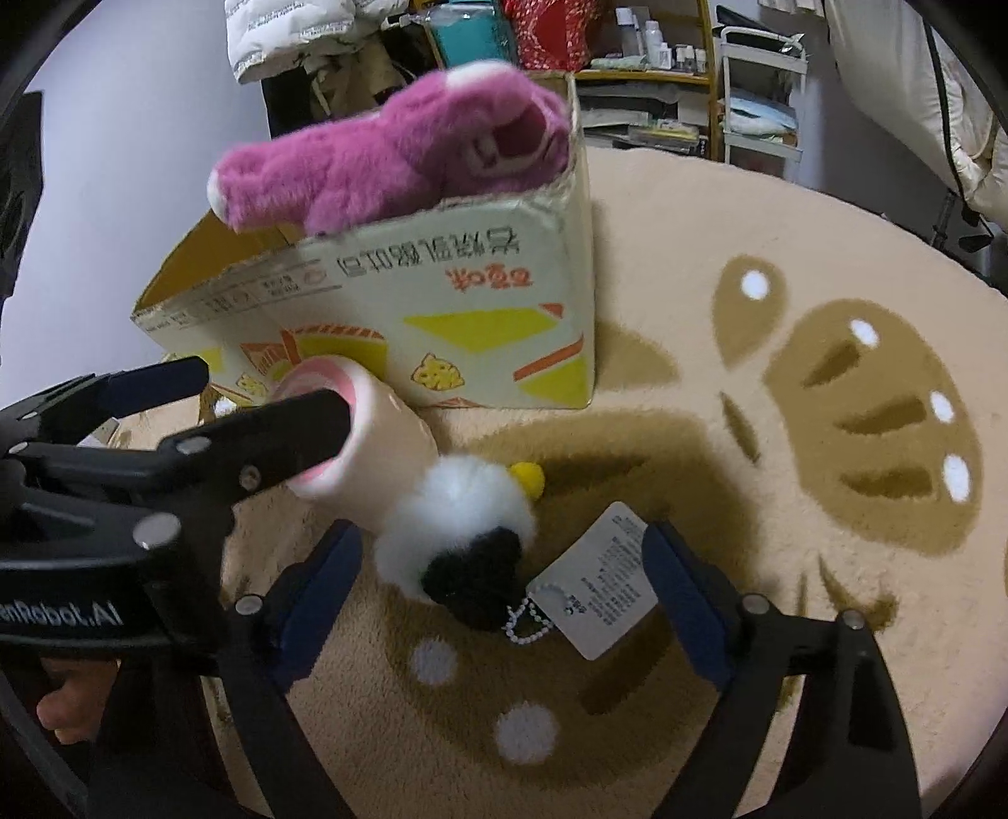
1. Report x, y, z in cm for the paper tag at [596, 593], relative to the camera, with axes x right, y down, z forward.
(3.5, 6.5, 13.2)
